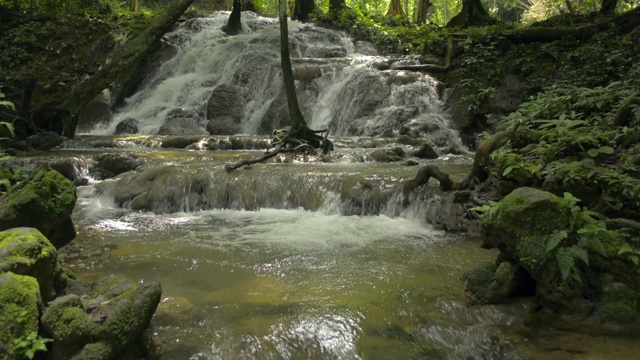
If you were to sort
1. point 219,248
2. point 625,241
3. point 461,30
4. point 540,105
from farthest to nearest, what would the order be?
point 461,30
point 540,105
point 219,248
point 625,241

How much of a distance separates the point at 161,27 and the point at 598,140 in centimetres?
1008

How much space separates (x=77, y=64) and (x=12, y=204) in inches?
626

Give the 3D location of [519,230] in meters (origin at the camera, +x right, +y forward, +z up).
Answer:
(1.62, 3.53, -0.41)

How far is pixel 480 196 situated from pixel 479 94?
22.5 feet

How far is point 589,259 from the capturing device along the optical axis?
3449 mm

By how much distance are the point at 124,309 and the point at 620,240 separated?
3.74 m

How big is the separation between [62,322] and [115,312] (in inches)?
11.3

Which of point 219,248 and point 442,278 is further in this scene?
point 219,248

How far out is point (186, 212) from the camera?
7324 mm

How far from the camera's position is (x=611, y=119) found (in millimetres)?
5547

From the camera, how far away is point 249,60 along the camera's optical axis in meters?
16.6

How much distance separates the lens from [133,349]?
2814 mm

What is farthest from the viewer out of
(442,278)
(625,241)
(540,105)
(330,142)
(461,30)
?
(461,30)

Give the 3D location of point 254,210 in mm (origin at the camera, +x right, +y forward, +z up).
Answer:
(-1109, 7336, -516)

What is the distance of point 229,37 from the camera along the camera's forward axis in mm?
18750

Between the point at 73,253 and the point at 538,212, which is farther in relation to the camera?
the point at 73,253

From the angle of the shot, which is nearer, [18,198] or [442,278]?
[18,198]

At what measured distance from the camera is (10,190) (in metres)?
3.97

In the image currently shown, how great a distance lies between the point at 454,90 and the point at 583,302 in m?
10.4

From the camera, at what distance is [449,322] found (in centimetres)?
339

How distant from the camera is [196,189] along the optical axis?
24.8 feet

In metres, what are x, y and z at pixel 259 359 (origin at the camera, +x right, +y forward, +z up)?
(-0.41, 2.95, -1.22)
